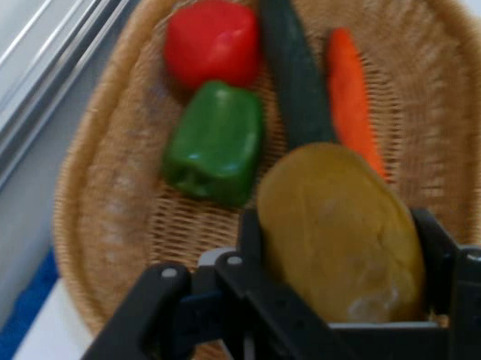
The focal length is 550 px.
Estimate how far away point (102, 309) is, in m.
0.344
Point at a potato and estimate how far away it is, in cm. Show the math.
Location: (341, 238)
Opposite edges: (264, 246), (413, 224)
Apparent size = sqrt((413 - 264)^2 + (246 - 224)^2) = 151 px
True size: about 4.3 cm
Depth = focal length * true size / apparent size = 550 * 4.3 / 151 = 15.7 cm
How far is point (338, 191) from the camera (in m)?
0.165
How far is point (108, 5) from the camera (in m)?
0.598
